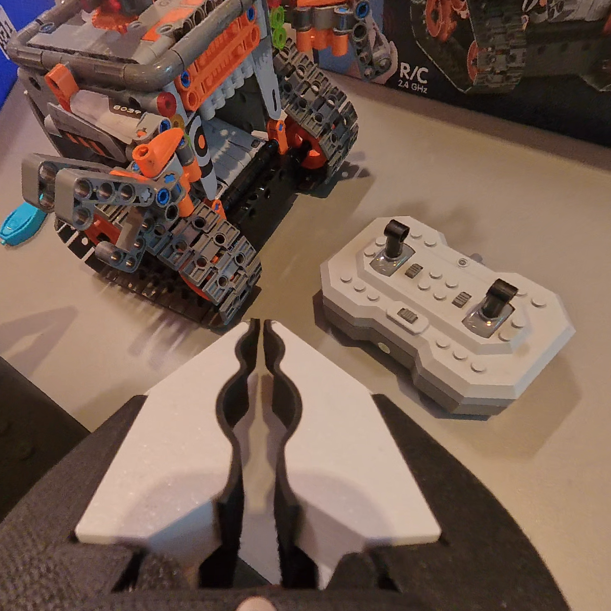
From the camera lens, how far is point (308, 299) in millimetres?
224

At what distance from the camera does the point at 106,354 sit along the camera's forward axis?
0.214 m

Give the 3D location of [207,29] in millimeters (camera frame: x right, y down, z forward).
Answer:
(-39, -102, 158)

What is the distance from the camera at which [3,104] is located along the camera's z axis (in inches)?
15.27

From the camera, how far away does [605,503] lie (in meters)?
0.157

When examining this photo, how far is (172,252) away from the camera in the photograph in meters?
0.181

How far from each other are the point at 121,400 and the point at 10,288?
0.135 meters

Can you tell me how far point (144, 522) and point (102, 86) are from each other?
169mm

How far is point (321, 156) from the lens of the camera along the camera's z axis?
0.858ft

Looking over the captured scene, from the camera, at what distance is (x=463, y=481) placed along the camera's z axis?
74 mm

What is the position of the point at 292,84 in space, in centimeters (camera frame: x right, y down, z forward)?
(-1.0, -12.0, 23.4)

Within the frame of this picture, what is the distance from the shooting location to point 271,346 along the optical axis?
123 mm

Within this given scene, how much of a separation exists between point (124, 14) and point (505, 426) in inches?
9.56

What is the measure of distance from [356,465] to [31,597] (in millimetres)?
58

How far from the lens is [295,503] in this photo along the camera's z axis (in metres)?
0.065

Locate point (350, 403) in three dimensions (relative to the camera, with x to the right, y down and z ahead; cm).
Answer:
(1.0, 2.5, 9.2)
